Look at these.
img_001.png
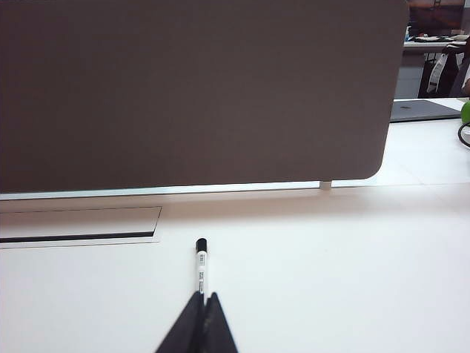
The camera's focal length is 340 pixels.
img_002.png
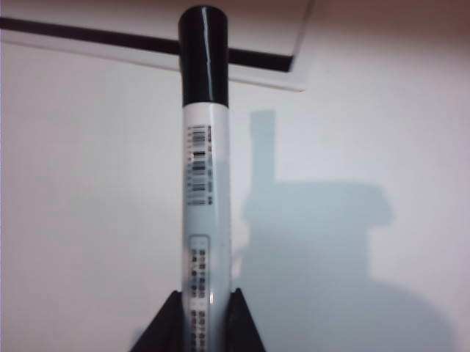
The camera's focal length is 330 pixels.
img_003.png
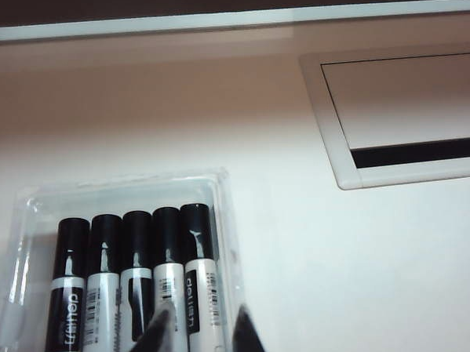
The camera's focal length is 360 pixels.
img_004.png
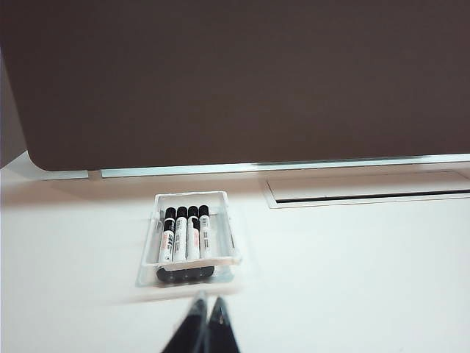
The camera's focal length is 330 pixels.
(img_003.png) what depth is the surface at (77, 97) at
about 25.1 cm
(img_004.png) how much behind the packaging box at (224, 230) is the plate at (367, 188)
about 14.7 cm
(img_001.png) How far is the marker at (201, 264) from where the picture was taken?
about 45.3 cm
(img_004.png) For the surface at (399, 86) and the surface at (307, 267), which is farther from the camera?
the surface at (399, 86)
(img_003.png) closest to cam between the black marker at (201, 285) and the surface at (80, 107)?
the black marker at (201, 285)
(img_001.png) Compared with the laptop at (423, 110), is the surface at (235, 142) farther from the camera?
no
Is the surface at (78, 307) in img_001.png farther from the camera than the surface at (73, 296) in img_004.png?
yes
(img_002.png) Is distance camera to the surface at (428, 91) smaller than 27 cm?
yes
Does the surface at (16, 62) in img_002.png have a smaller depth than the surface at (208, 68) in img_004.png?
yes
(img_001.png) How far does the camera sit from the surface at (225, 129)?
about 58.4 cm
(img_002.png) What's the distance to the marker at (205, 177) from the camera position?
about 9.5 cm
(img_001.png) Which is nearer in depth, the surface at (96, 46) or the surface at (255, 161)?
the surface at (96, 46)
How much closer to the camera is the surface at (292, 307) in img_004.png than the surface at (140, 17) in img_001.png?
15.6 cm
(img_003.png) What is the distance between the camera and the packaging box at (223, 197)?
about 20.3 cm
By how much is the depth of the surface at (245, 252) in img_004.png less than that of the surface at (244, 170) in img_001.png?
21.5 cm
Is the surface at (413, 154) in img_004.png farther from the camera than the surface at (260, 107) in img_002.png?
yes
